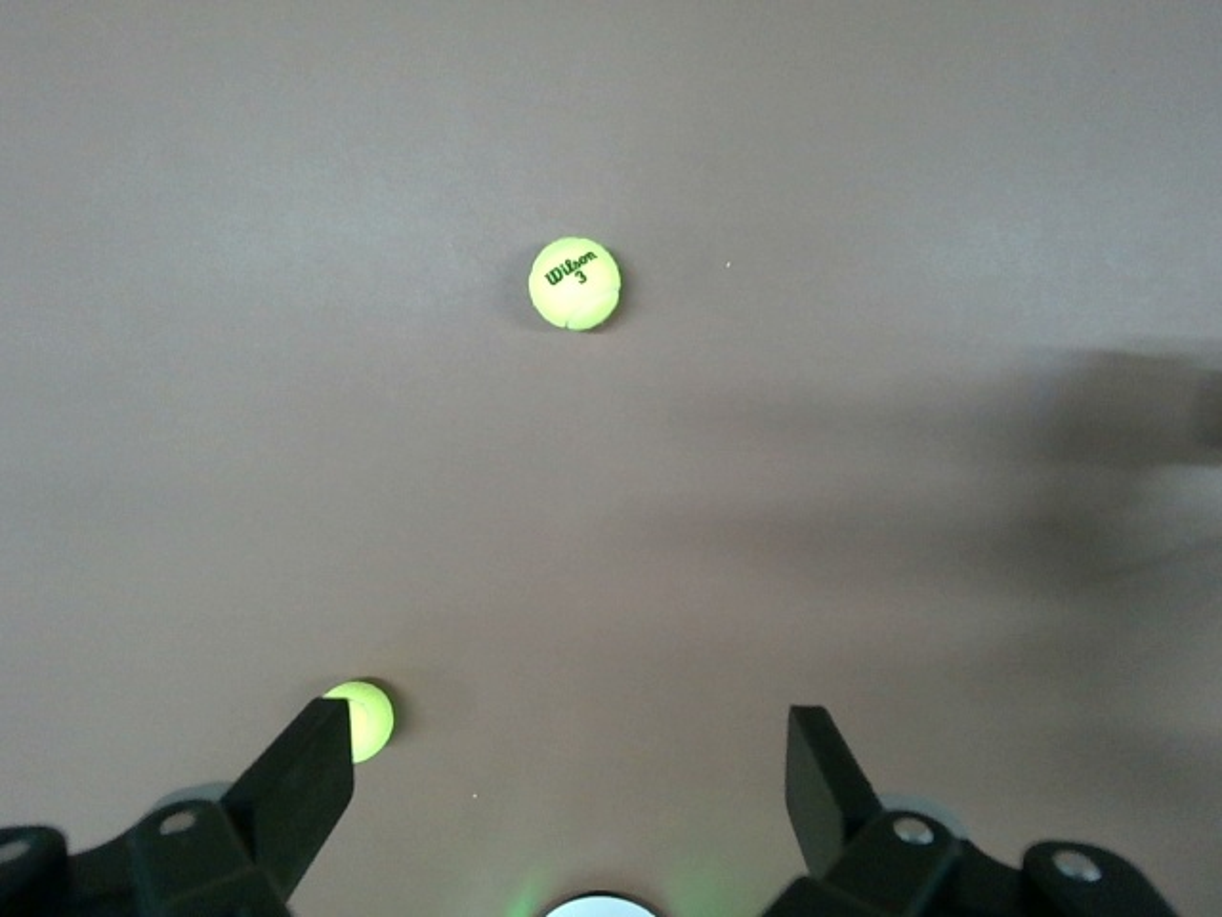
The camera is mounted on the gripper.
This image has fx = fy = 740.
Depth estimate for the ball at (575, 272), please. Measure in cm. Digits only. 54
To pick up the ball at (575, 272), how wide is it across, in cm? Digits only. 7
